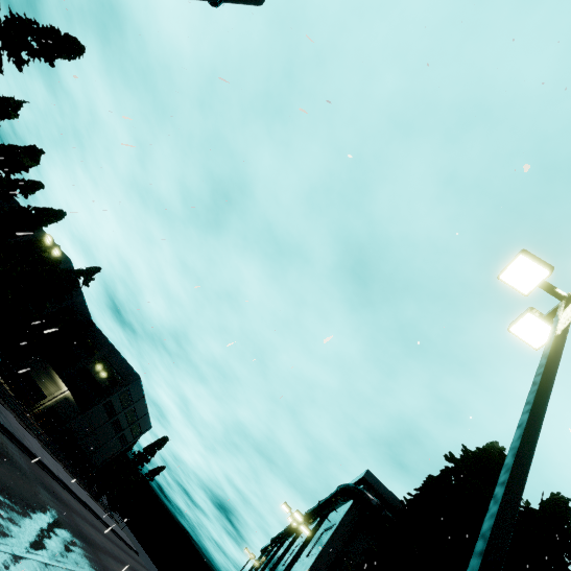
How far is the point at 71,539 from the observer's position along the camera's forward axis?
66.7ft

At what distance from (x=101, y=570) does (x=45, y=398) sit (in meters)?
33.8

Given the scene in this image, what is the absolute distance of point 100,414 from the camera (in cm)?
5967

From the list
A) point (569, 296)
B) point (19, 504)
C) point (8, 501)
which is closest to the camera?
point (569, 296)

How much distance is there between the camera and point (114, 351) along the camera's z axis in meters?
63.9

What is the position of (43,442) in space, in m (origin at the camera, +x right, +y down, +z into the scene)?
(-26.89, 17.72, 38.16)

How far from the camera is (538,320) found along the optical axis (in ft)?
21.0

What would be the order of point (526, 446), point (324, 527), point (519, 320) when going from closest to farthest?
point (526, 446), point (519, 320), point (324, 527)

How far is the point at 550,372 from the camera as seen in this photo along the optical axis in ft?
14.8

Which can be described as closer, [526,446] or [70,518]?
[526,446]

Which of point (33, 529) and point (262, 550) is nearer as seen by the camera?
point (33, 529)

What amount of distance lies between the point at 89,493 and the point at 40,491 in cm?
4182

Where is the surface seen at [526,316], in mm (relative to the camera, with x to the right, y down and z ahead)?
(4949, 666, 6527)

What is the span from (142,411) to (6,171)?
4849cm

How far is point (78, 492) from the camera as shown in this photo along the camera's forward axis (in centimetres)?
3997

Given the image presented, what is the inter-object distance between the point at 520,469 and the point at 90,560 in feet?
92.1

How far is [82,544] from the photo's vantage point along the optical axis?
22.6 m

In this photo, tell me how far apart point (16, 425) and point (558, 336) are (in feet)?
122

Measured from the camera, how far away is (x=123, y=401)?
62789mm

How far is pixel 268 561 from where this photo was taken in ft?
142

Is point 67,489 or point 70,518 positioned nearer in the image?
point 70,518

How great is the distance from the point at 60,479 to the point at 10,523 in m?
24.4

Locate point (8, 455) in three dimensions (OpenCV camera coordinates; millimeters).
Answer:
(-16011, 10025, 19955)
